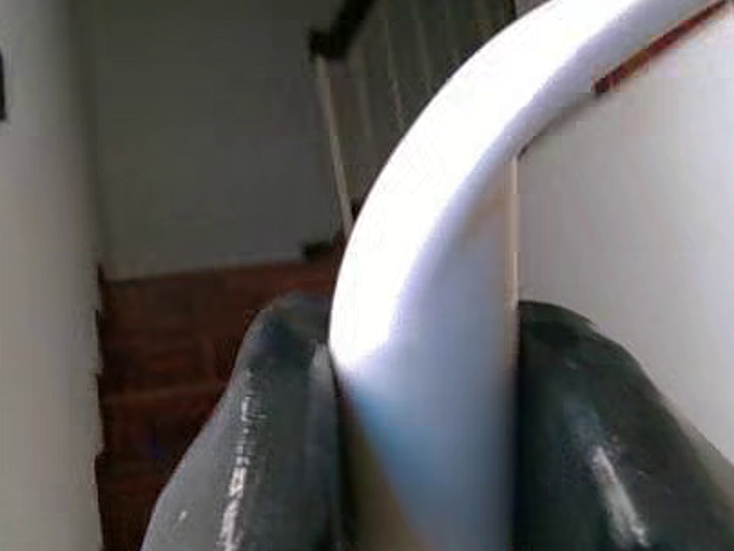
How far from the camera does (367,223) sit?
0.232 ft

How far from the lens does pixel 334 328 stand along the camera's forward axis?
0.232ft

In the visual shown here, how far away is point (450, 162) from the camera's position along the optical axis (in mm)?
66

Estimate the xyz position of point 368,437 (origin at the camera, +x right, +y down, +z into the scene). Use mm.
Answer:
(0, 16, 73)

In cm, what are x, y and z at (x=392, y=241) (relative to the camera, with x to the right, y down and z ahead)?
(0.2, -0.3, 6.8)

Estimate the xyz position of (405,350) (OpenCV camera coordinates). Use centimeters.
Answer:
(0.4, 0.7, 7.1)

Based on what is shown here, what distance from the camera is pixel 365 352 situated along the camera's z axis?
0.071m

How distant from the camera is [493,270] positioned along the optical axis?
0.238 feet

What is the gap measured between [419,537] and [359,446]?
0.52 inches

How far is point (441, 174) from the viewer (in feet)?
0.217

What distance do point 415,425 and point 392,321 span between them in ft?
0.037

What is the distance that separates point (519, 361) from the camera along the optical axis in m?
0.075

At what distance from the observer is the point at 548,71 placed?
0.215 feet

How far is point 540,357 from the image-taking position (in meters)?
0.072
